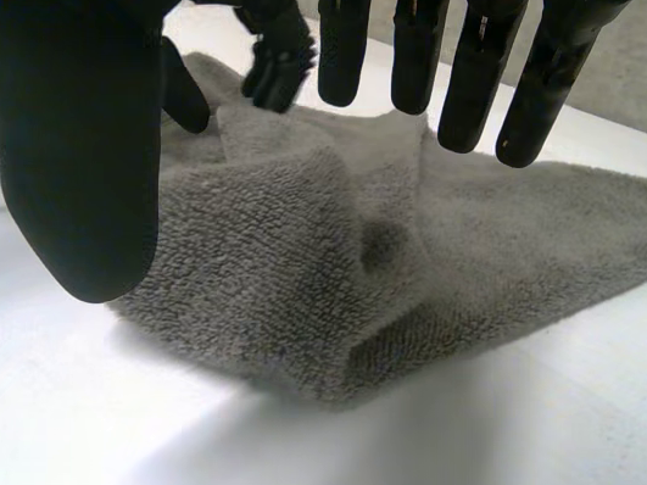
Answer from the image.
please estimate depth for point x=216, y=395
Give it in centimeters.
25.9
Please tell me the depth of point x=440, y=339 as seen from the camera. Give it in centimeters.
28.8
Let me know the depth of point x=207, y=372. Give it in centimeters.
26.8
What's the depth of point x=451, y=38 in this frame in centimeters?
75.3
From this vantage point, how far off is point x=261, y=313 in centimeters?
25.6
